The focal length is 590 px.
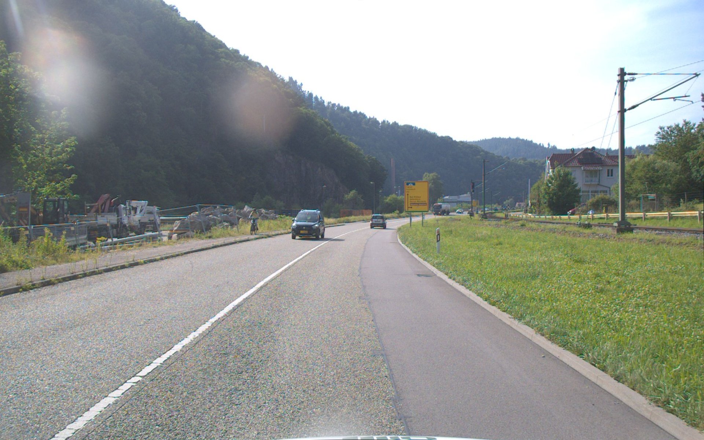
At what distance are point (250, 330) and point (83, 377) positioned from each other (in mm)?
2725

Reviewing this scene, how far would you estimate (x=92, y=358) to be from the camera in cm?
636

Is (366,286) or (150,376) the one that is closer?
(150,376)

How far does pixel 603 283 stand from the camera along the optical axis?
37.0 ft

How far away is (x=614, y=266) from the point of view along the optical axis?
14.3 meters

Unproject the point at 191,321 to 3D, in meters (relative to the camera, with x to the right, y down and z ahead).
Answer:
(-2.43, 1.47, 8.66)

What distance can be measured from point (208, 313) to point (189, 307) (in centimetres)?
77

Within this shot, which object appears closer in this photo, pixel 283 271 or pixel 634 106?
pixel 283 271

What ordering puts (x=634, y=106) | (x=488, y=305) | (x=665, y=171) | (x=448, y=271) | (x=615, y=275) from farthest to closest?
1. (x=665, y=171)
2. (x=634, y=106)
3. (x=448, y=271)
4. (x=615, y=275)
5. (x=488, y=305)

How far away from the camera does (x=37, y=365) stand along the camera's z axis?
19.7 ft

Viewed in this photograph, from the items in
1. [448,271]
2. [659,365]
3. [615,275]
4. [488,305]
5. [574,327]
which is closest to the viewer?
[659,365]

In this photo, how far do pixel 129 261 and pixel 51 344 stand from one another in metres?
10.7

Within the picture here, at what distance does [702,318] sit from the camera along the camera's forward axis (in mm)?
7877

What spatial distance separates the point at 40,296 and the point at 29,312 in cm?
190

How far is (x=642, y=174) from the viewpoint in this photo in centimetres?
7443

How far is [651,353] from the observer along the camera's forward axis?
5.99 metres

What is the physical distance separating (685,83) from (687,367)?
27692 mm

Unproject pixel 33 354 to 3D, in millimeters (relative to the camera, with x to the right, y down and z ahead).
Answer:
(-3542, 1434, 6478)

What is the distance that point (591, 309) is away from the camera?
8530mm

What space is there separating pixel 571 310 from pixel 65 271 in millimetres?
11697

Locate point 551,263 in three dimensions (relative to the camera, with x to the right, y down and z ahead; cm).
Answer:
(499, 114, 1525)

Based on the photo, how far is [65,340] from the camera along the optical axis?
7.25 meters

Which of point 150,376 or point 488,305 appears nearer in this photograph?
point 150,376
